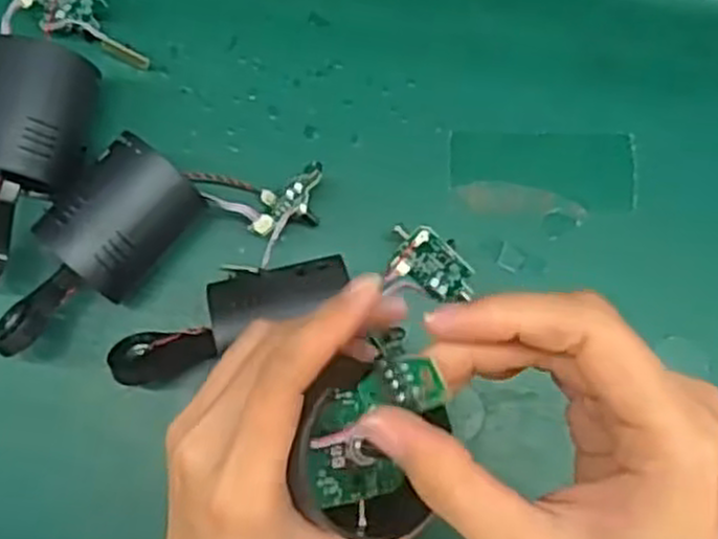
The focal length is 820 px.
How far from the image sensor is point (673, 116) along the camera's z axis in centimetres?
45.7

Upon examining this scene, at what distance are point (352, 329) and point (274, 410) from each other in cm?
3.3

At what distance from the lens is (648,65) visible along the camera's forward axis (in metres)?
0.46

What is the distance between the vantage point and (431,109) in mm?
448

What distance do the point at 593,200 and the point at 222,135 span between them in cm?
20.2

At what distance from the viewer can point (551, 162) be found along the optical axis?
449mm

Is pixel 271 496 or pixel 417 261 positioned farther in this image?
pixel 417 261

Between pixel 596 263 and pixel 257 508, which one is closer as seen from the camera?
pixel 257 508

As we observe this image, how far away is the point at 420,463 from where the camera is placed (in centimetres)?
22.4

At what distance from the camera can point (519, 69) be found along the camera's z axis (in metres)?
0.46

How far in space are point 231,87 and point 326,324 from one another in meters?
0.23

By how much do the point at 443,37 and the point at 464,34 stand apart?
12 mm

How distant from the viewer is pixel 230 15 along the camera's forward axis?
45.1 centimetres

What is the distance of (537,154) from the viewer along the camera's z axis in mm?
450

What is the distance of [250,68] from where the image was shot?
445 mm

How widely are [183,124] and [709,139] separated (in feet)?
0.94

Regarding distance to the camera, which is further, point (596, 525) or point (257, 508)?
point (257, 508)

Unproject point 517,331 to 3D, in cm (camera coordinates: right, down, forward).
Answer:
(4.0, 1.5, 21.2)

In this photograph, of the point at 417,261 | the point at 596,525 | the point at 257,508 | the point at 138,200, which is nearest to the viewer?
the point at 596,525

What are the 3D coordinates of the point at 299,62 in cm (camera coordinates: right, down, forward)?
(-3.3, -11.4, 44.8)

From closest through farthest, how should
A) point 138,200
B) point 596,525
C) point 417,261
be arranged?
point 596,525 → point 138,200 → point 417,261

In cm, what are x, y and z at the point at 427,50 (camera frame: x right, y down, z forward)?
(3.8, -12.2, 45.5)
